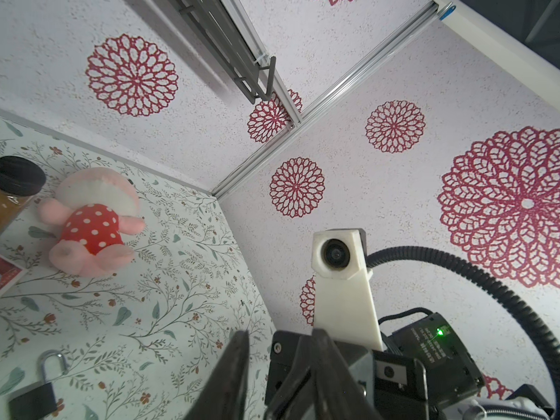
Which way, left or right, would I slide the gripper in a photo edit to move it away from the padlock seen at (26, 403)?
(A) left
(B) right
(B)
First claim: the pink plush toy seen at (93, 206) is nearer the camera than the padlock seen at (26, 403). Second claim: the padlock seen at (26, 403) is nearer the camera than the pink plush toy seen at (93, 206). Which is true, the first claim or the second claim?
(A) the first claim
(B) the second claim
(B)
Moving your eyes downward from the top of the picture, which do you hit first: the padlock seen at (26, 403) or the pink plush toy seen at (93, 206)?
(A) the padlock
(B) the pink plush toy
(B)
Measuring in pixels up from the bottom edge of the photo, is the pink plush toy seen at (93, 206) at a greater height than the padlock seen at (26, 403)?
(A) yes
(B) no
(A)
